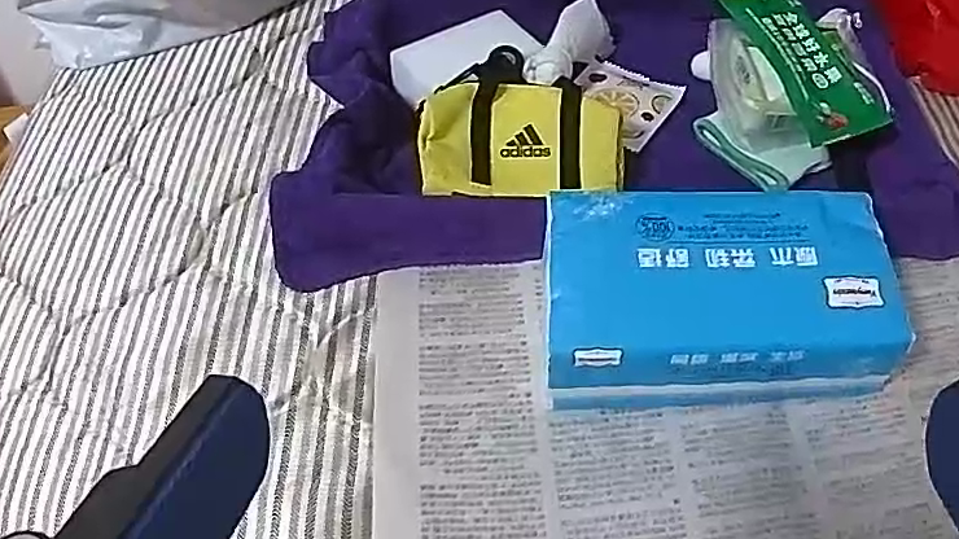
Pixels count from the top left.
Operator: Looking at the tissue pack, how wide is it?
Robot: roughly 93 mm
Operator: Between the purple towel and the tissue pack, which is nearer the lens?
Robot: The nearer one is the tissue pack.
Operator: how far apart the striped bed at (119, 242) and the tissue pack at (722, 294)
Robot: The distance is about 332 mm.
